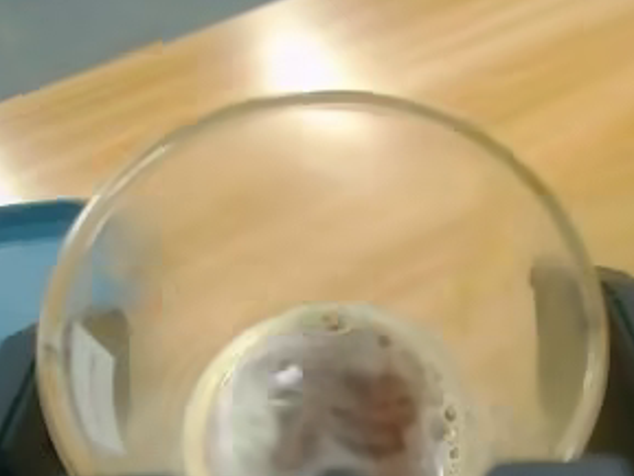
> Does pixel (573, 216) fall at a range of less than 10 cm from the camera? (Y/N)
N.
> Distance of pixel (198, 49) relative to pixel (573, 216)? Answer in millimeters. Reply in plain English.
The estimated distance from pixel (198, 49) to pixel (573, 216) is 221 mm.
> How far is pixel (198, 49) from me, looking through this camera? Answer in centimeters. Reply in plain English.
Seen from the camera, pixel (198, 49) lies at a depth of 38 cm.
